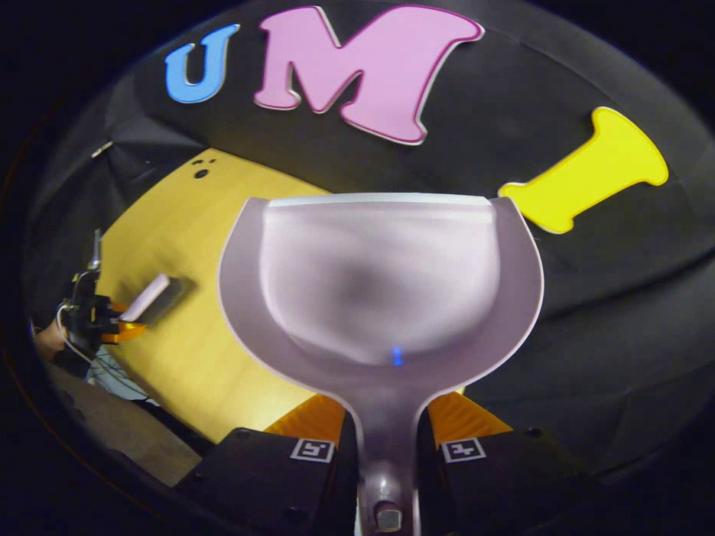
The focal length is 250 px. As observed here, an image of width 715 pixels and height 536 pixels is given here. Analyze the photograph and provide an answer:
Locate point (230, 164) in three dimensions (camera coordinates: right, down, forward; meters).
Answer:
(-0.348, -0.312, 0.535)

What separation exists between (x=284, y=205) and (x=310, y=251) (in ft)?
0.163

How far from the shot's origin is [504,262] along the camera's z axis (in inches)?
6.17

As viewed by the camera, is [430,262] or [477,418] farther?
[430,262]

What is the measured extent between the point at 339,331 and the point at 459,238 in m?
0.115

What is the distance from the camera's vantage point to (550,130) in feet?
0.572

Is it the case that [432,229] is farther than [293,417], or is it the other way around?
[432,229]

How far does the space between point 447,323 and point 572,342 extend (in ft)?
1.676

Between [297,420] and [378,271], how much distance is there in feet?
0.392

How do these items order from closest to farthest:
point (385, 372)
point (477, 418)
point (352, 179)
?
1. point (477, 418)
2. point (385, 372)
3. point (352, 179)

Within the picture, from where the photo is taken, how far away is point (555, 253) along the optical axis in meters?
0.336

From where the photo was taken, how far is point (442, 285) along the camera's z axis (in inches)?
6.40

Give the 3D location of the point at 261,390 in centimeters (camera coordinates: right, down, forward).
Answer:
(-14.5, 19.8, 29.5)

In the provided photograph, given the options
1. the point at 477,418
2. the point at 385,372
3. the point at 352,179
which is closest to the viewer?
the point at 477,418

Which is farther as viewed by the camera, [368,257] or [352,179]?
[352,179]

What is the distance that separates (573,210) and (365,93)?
0.350 meters

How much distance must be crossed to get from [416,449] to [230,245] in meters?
0.173

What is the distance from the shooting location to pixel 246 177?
0.513 m

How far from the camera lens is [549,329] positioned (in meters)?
0.432

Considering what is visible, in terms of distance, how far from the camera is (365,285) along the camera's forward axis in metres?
0.169

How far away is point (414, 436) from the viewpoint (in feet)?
0.261

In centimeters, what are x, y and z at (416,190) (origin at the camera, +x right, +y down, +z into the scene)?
(9.7, -15.1, 38.7)

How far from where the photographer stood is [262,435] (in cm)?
6.8
